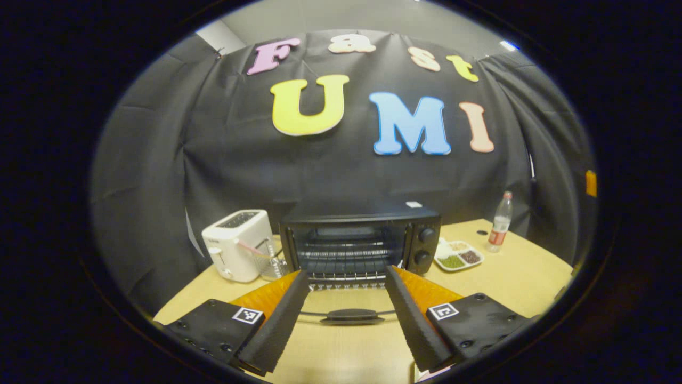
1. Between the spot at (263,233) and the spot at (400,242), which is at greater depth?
the spot at (263,233)
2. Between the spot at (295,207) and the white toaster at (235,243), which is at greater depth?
the spot at (295,207)
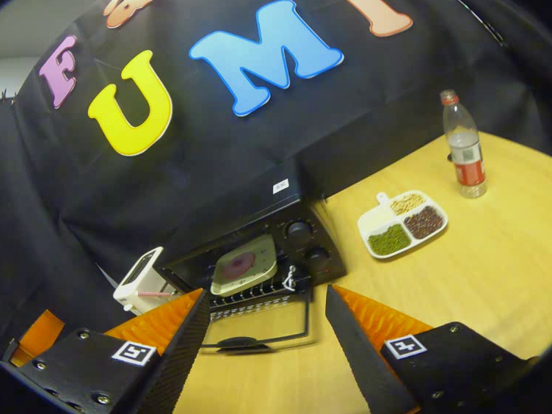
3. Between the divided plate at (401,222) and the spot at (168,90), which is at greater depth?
the spot at (168,90)
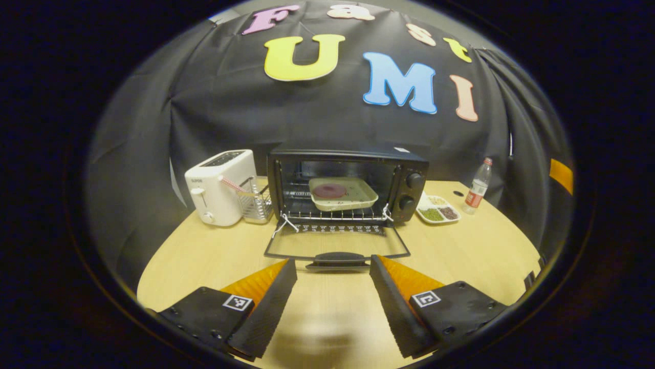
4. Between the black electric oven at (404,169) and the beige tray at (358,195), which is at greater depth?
the beige tray
